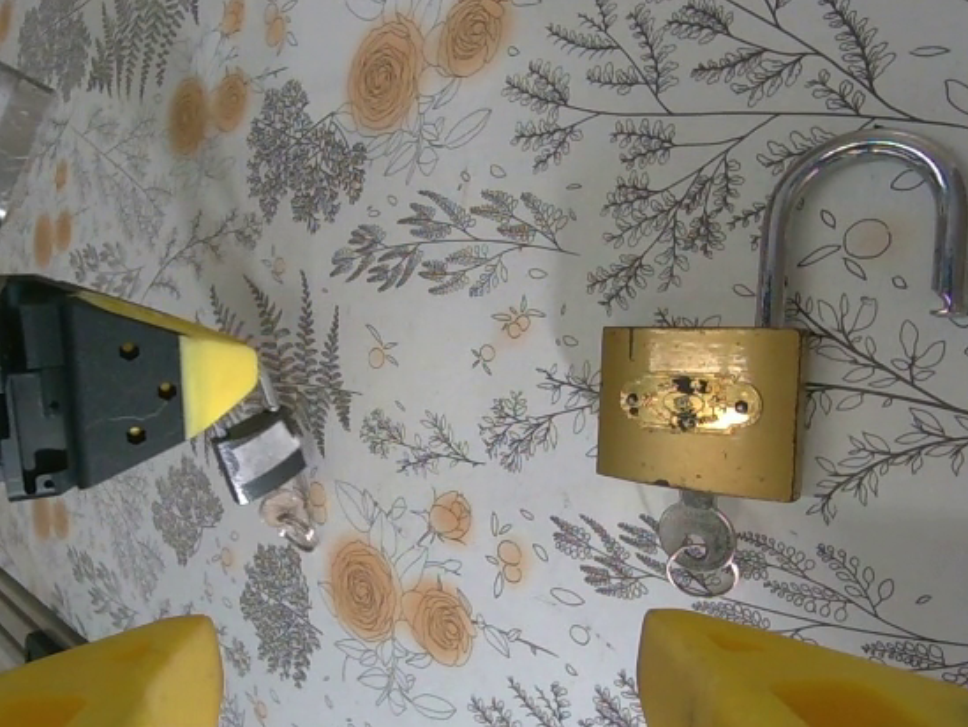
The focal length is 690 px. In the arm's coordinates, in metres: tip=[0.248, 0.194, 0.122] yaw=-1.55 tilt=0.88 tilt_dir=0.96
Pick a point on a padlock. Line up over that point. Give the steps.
Padlock: pixel (700, 403)
Where the gripper would land: (715, 537)
Offset right in the picture ≈ 0.001 m
Offset up in the picture ≈ 0.033 m
Picture right, in the arm's axes = (cos(yaw), sin(yaw)) = (cos(-1.55), sin(-1.55)) = (0.021, -1.000)
Picture up, in the arm's axes = (-sin(yaw), cos(yaw)) = (1.000, 0.021)
Move = offset right * picture right + offset up * picture up = 0.001 * (0.021, -1.000) + 0.033 * (1.000, 0.021) = (0.033, 0.000) m
Target = tip + move = (0.248, 0.194) + (0.033, 0.000) = (0.281, 0.194) m
Distance to move = sqrt(0.033^2 + 0.000^2) = 0.033 m
Already lined up (within 0.02 m)? 0.033 >= 0.02, so no
